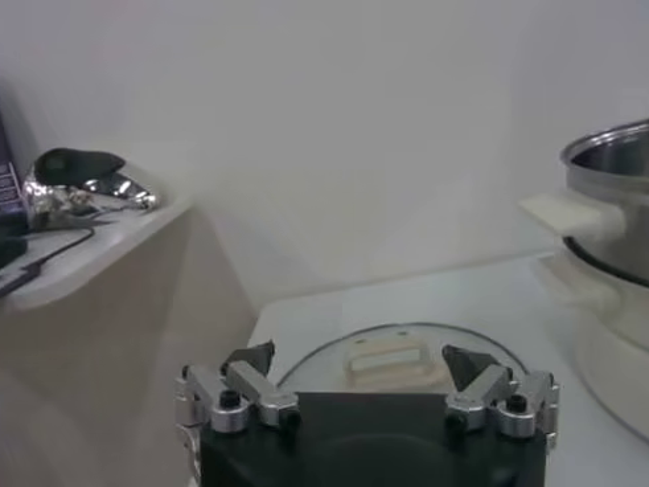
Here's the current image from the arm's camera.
Do you think the point at x=107, y=97 or the point at x=647, y=139 is closer to the camera?
the point at x=647, y=139
Do you think the point at x=151, y=287 or the point at x=267, y=36 is closer to the camera?
the point at x=267, y=36
Do you think the point at x=432, y=324 or the point at x=246, y=197 is closer to the camera?
the point at x=432, y=324
What distance is the point at x=202, y=23 from the camera at?
61.7 cm
Next, the distance between the point at x=267, y=36 and the point at x=246, y=197.
23.8 cm
